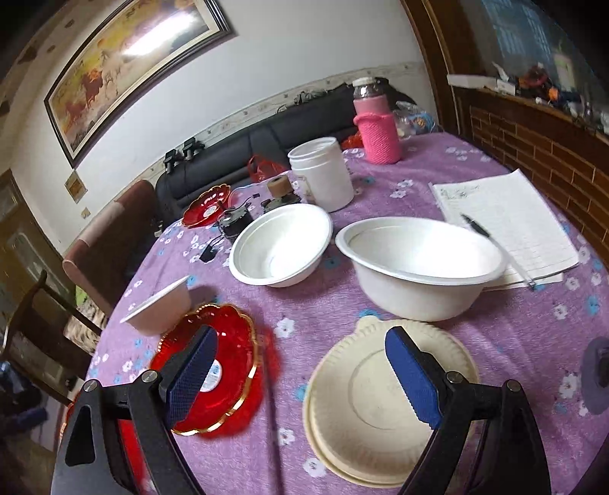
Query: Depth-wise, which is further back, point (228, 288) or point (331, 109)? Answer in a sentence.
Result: Comparing point (331, 109) and point (228, 288), the more distant object is point (331, 109).
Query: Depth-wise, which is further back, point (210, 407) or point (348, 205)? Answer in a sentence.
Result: Comparing point (348, 205) and point (210, 407), the more distant object is point (348, 205).
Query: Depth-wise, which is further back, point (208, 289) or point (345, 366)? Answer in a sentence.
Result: Comparing point (345, 366) and point (208, 289), the more distant object is point (208, 289).
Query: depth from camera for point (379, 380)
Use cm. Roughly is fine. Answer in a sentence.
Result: Along the camera's viewing axis, point (379, 380) is 13 cm out.
